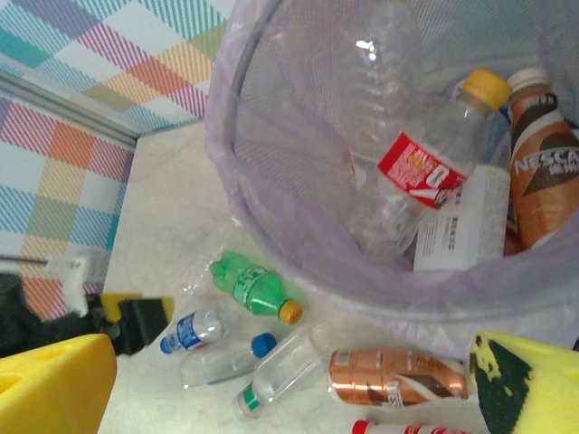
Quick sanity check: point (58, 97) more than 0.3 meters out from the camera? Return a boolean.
true
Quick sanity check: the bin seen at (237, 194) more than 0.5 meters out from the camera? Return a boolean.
false
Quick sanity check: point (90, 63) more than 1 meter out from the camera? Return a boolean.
false
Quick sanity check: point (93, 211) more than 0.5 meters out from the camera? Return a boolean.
true
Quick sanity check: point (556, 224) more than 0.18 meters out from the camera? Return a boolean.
true
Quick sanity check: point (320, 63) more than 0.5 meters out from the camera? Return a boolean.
false
